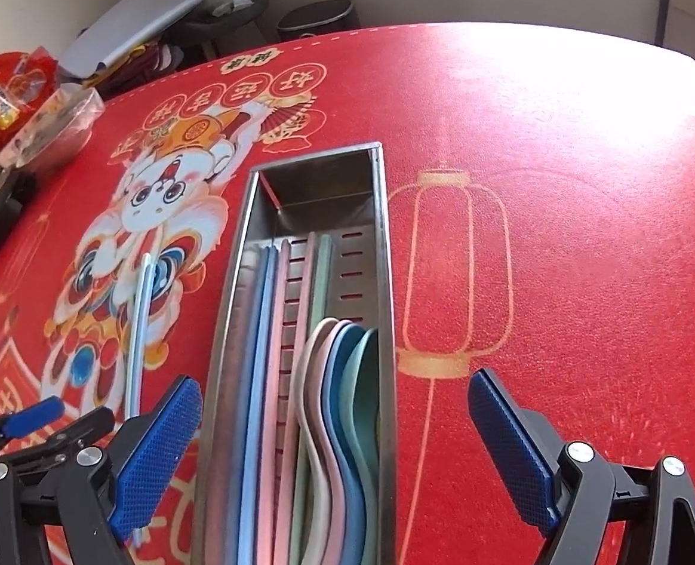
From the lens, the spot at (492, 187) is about 25 centimetres away.
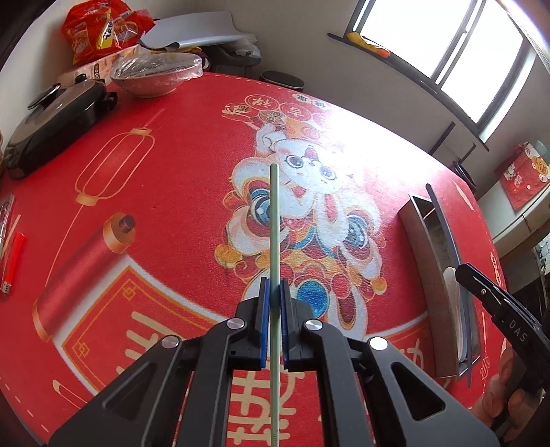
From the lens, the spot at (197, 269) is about 18 centimetres away.
